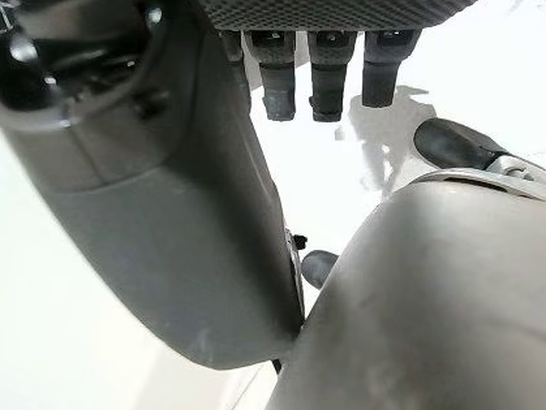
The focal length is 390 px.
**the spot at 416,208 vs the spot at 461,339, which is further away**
the spot at 416,208

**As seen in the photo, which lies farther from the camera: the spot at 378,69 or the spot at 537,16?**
the spot at 537,16

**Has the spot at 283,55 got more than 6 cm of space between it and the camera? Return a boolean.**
true

